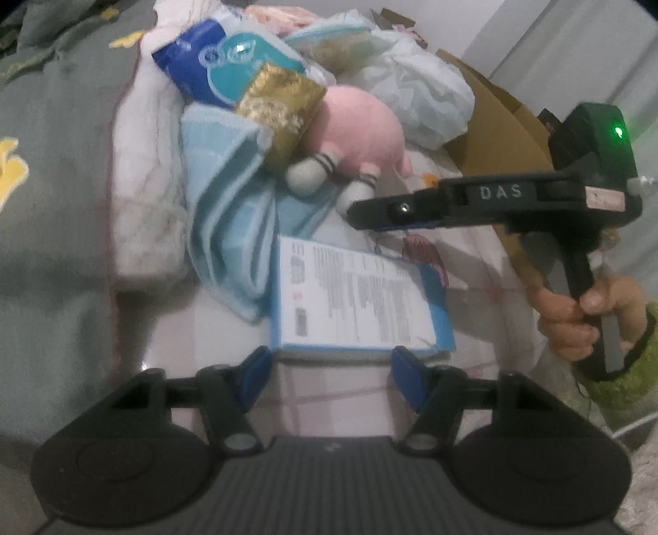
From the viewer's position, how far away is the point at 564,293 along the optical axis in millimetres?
155

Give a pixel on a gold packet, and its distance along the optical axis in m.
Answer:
[279, 107], 0.193 m

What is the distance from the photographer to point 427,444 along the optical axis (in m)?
0.061

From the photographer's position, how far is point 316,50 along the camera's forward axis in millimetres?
256

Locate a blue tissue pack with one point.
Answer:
(222, 66)

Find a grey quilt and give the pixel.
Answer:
(54, 164)

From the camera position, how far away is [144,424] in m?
0.061

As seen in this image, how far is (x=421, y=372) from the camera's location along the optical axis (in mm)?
109

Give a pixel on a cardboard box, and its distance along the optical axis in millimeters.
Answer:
[493,110], 324 millimeters

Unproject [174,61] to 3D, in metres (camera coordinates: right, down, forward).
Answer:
(-0.132, -0.186, 0.180)

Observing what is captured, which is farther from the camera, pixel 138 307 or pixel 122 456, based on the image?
pixel 138 307

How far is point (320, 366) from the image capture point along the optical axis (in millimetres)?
182

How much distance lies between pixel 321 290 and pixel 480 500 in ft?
0.458

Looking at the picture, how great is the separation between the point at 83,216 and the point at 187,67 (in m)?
0.167

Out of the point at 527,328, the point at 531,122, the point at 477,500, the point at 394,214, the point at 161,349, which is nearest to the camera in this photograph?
the point at 477,500

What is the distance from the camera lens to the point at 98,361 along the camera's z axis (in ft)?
0.345

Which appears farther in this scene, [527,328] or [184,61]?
[527,328]

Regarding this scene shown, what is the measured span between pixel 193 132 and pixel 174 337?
0.445 feet

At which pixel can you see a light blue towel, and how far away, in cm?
[230, 205], 17.2 cm

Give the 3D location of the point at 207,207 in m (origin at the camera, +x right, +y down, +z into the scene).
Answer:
(-0.072, -0.045, 0.164)

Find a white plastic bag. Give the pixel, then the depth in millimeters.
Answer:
(419, 98), 309 millimeters

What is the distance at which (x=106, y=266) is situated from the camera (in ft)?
0.368

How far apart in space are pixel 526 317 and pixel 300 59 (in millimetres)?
356
